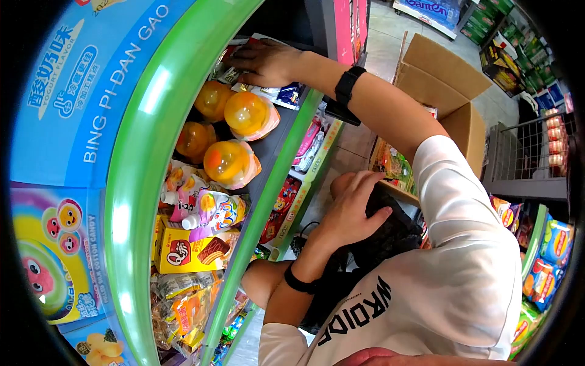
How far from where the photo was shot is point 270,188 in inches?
14.78

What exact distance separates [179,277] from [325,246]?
0.275 metres

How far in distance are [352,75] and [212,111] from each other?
253 millimetres

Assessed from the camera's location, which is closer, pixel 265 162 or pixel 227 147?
pixel 227 147

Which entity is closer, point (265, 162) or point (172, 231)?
point (172, 231)

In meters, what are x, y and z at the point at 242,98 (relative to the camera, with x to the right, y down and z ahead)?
(-0.082, -0.138, 0.279)

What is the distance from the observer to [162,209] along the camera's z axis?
27.2 cm

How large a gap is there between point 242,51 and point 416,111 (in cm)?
35.7

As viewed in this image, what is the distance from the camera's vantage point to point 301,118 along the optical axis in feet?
1.195

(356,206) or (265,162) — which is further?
(265,162)

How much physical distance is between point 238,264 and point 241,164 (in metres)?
0.235

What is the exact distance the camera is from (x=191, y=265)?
0.291 meters

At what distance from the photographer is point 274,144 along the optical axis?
36.7 centimetres

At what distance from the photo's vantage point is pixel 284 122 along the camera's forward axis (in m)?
0.358

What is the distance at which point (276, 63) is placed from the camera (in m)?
0.292

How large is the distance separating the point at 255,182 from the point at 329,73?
245mm

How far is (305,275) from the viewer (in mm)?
303

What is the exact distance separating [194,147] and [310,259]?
0.967 ft

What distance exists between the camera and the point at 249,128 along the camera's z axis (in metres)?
0.293

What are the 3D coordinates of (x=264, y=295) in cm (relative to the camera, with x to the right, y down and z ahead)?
(-6.4, 25.0, 36.0)

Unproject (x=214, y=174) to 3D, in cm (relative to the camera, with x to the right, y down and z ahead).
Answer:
(-12.4, -1.3, 28.2)
